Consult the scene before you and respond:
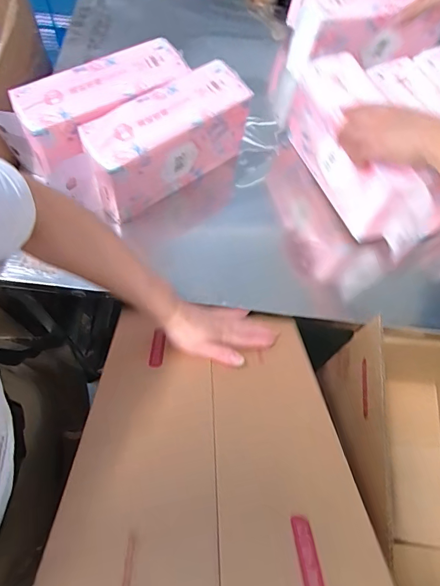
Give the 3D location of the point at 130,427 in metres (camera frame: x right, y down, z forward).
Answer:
(-0.090, 0.135, 0.384)

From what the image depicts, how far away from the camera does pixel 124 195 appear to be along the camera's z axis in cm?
56.3

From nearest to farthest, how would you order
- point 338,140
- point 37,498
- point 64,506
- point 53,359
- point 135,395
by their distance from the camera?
point 64,506 → point 135,395 → point 37,498 → point 338,140 → point 53,359

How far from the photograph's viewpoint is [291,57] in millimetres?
822

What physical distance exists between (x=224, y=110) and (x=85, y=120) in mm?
195

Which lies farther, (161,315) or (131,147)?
(131,147)

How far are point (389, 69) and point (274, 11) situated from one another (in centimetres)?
38.5

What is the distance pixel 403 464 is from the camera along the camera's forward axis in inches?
32.69

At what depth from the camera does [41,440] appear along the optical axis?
0.534 m

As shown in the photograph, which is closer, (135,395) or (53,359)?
(135,395)

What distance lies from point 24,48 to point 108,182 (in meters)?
0.424

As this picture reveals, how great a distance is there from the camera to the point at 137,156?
51.3 cm

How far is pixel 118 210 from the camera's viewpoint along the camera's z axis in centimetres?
58.8

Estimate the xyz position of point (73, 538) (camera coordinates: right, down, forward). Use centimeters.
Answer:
(-11.4, 19.2, 29.4)

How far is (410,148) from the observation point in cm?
50.4

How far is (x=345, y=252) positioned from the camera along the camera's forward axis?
69.9 centimetres

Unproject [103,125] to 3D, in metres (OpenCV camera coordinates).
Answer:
(-0.157, -0.223, 0.519)

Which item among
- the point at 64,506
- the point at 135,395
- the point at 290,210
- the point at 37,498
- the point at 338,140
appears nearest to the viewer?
the point at 64,506

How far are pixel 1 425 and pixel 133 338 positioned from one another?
24.2 centimetres

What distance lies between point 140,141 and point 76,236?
20.5 cm

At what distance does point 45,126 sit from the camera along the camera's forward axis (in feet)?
1.670

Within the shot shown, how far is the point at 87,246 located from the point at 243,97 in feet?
1.154

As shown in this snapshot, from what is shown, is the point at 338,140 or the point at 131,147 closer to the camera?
the point at 131,147
